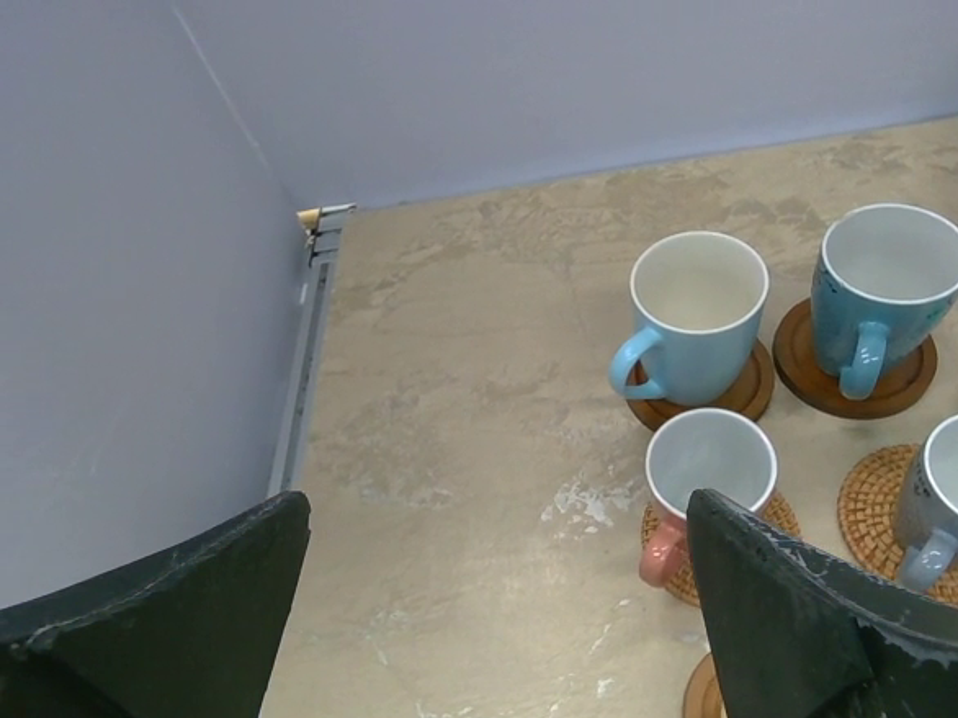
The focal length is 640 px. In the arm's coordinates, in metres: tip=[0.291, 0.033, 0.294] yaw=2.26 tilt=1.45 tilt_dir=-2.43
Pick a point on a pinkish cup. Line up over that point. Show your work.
Pinkish cup: at (710, 463)
Where the gripper would land: (595, 710)
Gap right in the image ≈ 0.084 m
Gap up in the image ≈ 0.127 m
Image right, in the arm's axes = (cos(yaw), sin(yaw)) = (cos(2.26), sin(2.26)) = (-0.636, 0.772)
Image up, in the arm's axes = (-sin(yaw), cos(yaw)) = (-0.772, -0.636)
Move = gap right × image right + gap up × image up = 0.084 × (-0.636, 0.772) + 0.127 × (-0.772, -0.636) = (-0.151, -0.016) m
Target = tip + move = (0.291, 0.033) + (-0.151, -0.016) = (0.140, 0.017) m
Length of the move = √((-0.151)² + (-0.016)²) = 0.152 m
Lined up before moving (within 0.02 m)? 0.152 ≥ 0.02, so no
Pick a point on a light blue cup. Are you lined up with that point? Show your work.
Light blue cup: at (700, 295)
Where the gripper would land: (595, 710)
Gap right in the image ≈ 0.095 m
Gap up in the image ≈ 0.244 m
Image right, in the arm's axes = (cos(yaw), sin(yaw)) = (cos(2.26), sin(2.26)) = (-0.636, 0.772)
Image up, in the arm's axes = (-sin(yaw), cos(yaw)) = (-0.772, -0.636)
Move = gap right × image right + gap up × image up = 0.095 × (-0.636, 0.772) + 0.244 × (-0.772, -0.636) = (-0.249, -0.082) m
Target = tip + move = (0.291, 0.033) + (-0.249, -0.082) = (0.042, -0.049) m
Length of the move = √((-0.249)² + (-0.082)²) = 0.262 m
Lined up (within 0.02 m)? 0.262 ≥ 0.02, so no
